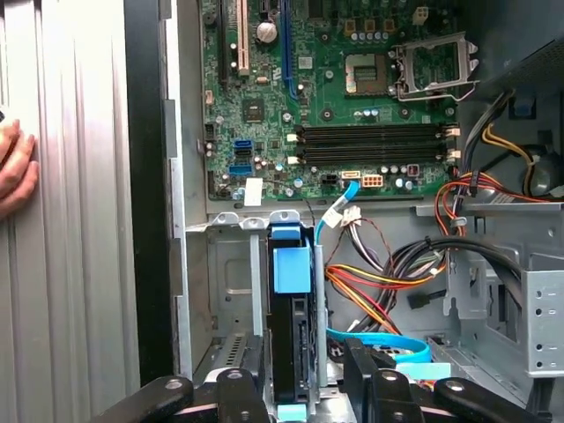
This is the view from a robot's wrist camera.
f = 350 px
Input: In this picture, how far from the camera is the processor chip seen at (367, 75)?
Output: 33.7 cm
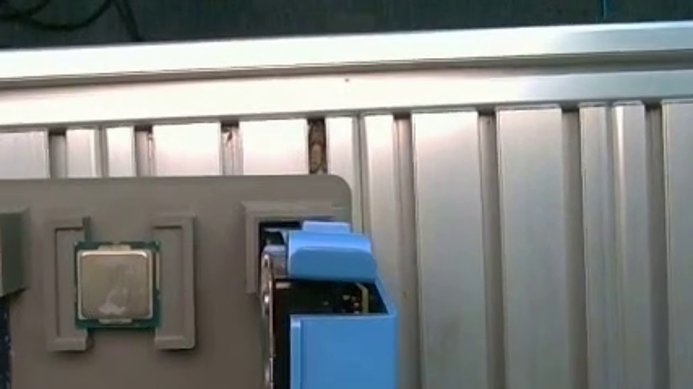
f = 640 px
Input: In this picture, how far from the camera is the square chip seen at (117, 274)?
Output: 27.7 cm
